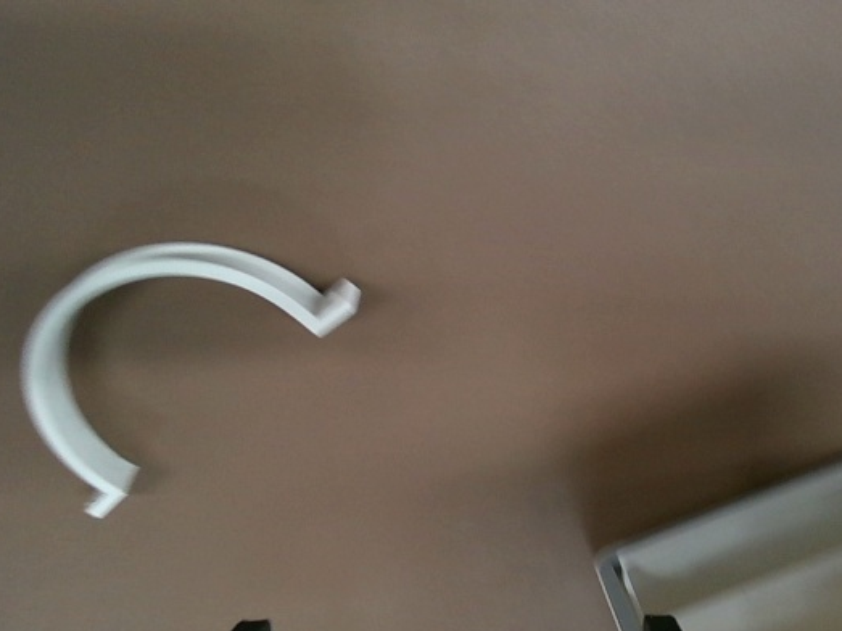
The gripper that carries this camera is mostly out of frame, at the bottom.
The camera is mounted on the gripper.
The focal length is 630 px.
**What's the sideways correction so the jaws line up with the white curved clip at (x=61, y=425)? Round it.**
22 cm left.

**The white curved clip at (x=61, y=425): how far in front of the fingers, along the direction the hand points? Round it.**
16 cm.

